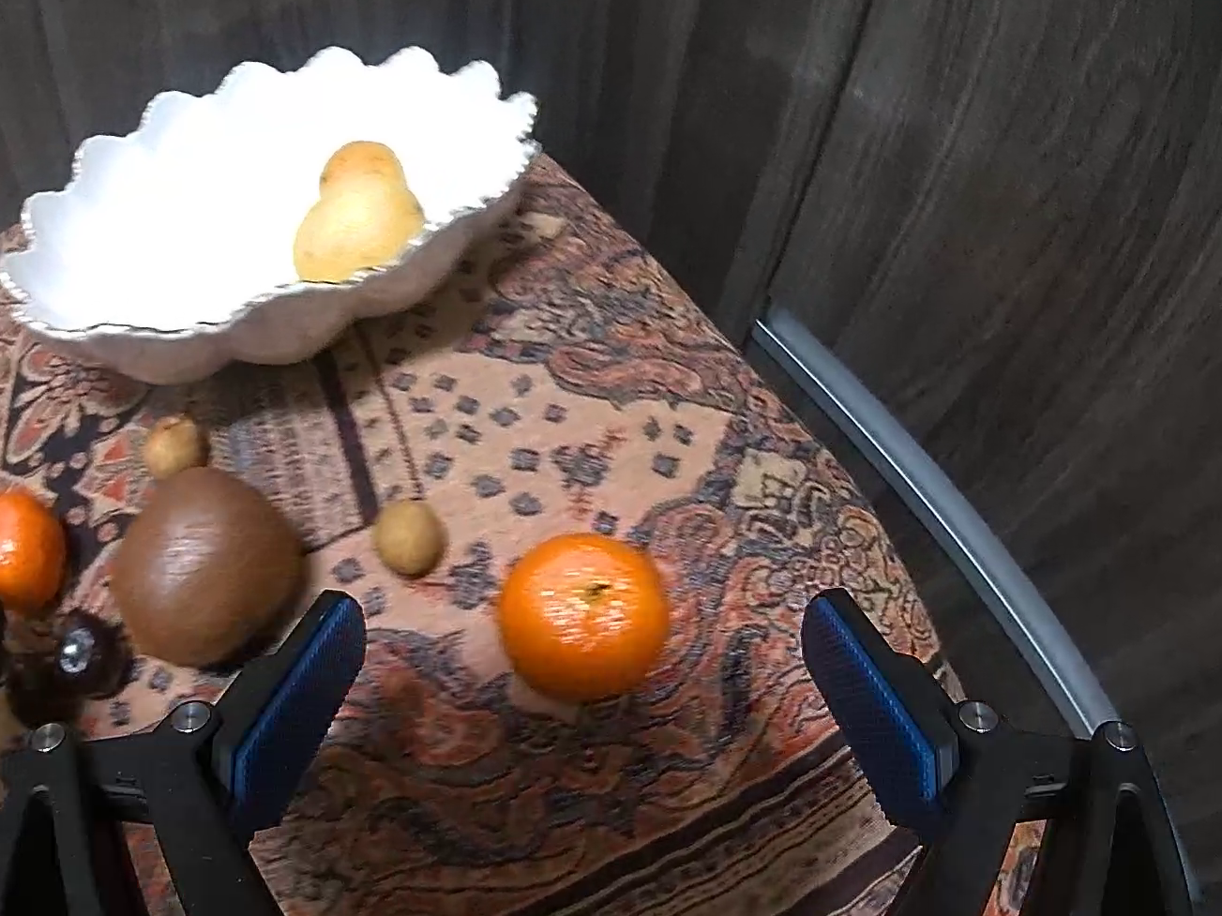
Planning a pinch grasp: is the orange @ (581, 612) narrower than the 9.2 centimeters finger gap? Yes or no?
Yes.

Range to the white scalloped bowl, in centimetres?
24 centimeters.

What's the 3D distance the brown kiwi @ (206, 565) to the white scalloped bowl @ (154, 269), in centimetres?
22 centimeters.

